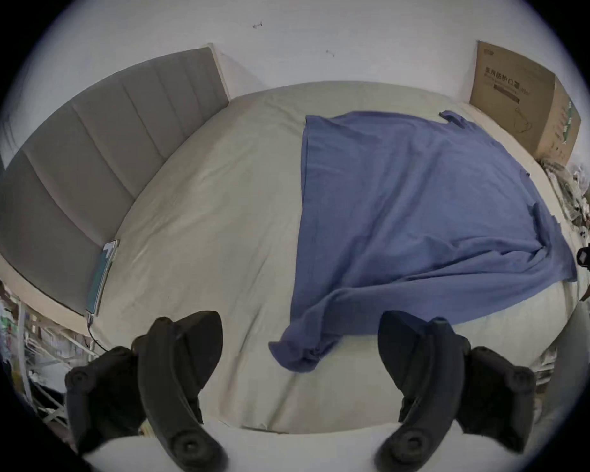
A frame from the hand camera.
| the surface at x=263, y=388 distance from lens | 117 mm |
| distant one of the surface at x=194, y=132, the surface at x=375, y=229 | the surface at x=194, y=132 |
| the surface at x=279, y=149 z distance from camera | 319 mm |
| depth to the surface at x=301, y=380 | 118 mm |
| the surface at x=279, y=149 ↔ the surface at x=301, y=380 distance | 348 mm |
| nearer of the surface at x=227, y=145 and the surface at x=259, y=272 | the surface at x=259, y=272 |
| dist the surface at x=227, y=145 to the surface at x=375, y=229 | 373 mm |
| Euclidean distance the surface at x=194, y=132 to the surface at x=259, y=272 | 648 mm |
